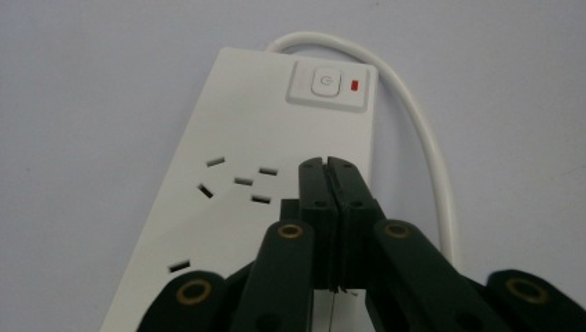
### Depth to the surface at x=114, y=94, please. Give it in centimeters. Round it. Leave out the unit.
18

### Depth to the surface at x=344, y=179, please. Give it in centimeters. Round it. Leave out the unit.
9

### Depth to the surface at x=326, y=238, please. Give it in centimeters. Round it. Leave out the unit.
8

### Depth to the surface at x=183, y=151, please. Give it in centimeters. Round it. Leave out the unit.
13

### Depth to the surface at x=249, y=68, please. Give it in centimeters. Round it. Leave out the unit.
16

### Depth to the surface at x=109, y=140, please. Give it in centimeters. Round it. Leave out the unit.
17

